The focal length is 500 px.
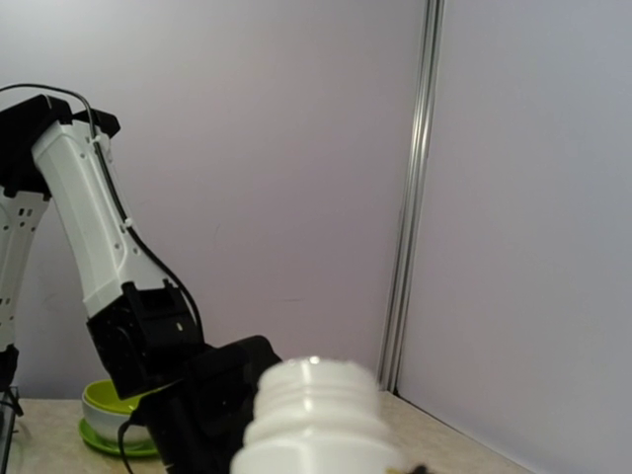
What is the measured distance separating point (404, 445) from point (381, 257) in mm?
422

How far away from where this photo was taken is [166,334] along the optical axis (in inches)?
15.19

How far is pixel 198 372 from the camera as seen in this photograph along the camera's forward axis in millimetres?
358

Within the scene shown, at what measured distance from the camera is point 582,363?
683 mm

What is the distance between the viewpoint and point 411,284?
107.1 cm

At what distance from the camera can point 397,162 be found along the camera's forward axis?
41.89 inches

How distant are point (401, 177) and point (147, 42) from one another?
1.902 feet

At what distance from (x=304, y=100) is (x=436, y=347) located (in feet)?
1.80

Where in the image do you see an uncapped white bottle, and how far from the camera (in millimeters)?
(316,420), 83 millimeters

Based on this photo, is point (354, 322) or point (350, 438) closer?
point (350, 438)

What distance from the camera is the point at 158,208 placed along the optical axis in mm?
846

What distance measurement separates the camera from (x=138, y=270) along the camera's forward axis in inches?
15.85

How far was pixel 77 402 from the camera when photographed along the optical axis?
29.28 inches

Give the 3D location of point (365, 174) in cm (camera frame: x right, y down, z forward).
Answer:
(11.3, -13.0, 103.0)

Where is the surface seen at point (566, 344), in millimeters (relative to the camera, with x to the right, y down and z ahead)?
(391, 164, 713)

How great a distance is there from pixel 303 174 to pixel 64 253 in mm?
457

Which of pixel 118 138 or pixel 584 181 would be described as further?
pixel 118 138
